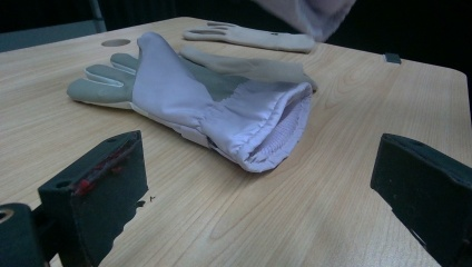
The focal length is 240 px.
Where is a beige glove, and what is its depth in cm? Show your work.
Position in the image: (222, 31)
Edges: (190, 29), (314, 44)
Size in the image = √((314 - 190)² + (44 - 29)²) = 125 px
Real size ≈ 24.2 cm
Distance from the camera = focal length · real size / size in the image = 240 · 24.2 / 125 = 46.5 cm
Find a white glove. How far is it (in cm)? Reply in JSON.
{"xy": [246, 122], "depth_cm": 17.5}
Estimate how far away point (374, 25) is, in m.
0.45
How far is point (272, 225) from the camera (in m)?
0.14
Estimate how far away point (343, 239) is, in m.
0.14
